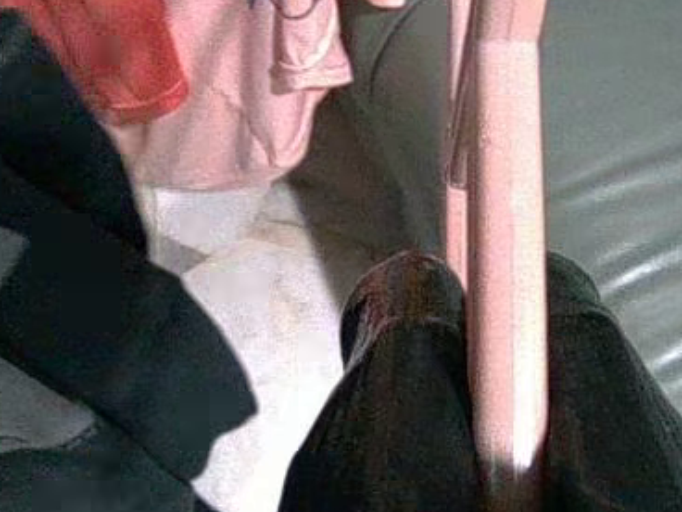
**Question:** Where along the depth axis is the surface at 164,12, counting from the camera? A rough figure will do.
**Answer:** It's 45 cm away.

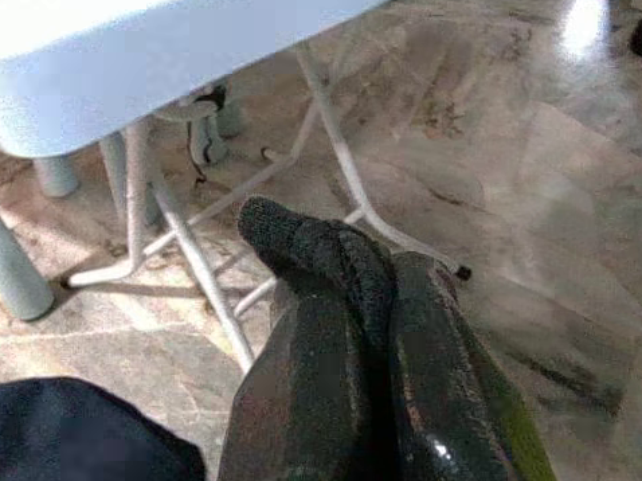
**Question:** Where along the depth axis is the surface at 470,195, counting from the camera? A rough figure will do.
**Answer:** It's 116 cm away.

